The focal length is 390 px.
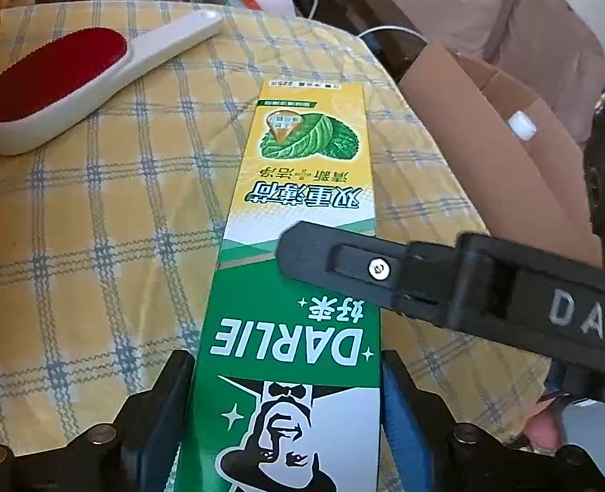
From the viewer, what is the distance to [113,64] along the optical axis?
179mm

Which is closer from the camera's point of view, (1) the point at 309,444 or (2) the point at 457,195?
(1) the point at 309,444

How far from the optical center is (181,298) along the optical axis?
157mm

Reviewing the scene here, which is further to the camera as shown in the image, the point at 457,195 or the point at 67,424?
the point at 457,195

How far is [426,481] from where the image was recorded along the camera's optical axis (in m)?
0.066

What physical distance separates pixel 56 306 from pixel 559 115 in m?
1.879

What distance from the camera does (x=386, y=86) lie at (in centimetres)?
33.7

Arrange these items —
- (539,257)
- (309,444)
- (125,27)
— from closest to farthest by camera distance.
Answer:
1. (539,257)
2. (309,444)
3. (125,27)

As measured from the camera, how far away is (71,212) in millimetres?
153

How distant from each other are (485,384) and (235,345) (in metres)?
0.169

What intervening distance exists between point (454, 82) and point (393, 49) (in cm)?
24.1

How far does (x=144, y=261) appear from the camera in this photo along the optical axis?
0.519 feet

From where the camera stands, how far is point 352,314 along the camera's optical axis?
114 mm

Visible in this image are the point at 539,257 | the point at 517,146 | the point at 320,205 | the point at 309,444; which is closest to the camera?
the point at 539,257

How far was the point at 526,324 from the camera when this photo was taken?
66mm

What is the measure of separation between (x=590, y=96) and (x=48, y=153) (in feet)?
6.901

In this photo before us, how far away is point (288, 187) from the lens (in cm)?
14.3

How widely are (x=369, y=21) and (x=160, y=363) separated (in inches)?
23.84

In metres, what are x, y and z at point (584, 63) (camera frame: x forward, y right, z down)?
(1.265, 1.298, -0.844)

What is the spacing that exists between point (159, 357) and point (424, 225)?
0.189 meters

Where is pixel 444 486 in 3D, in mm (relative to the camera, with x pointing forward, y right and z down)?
(63, 29, 48)

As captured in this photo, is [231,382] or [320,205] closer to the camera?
[231,382]

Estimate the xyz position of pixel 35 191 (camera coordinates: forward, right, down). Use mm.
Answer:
(149, -125, -27)
